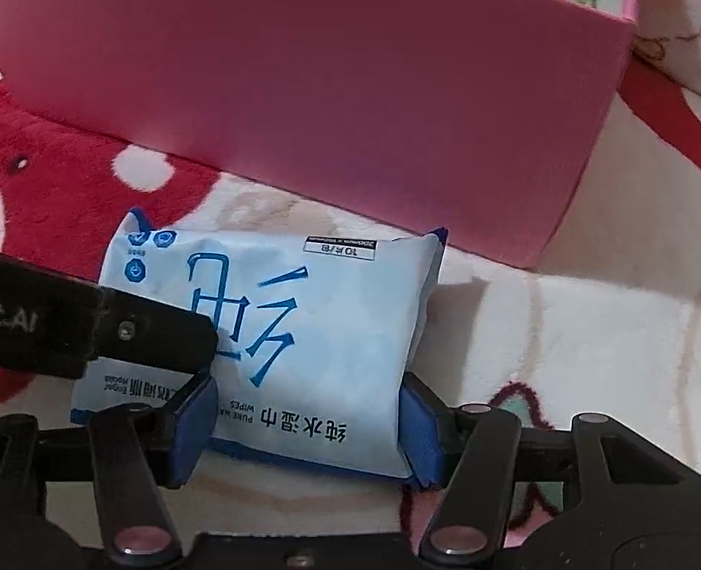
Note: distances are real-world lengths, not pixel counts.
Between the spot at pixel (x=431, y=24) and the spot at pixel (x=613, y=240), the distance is 11.9 cm.
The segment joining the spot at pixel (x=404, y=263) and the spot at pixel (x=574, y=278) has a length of 8.3 cm.
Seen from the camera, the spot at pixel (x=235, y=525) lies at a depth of 14.3 cm.
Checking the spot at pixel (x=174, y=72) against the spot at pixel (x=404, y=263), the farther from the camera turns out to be the spot at pixel (x=174, y=72).
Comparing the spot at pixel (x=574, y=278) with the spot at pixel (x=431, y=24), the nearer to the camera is the spot at pixel (x=431, y=24).
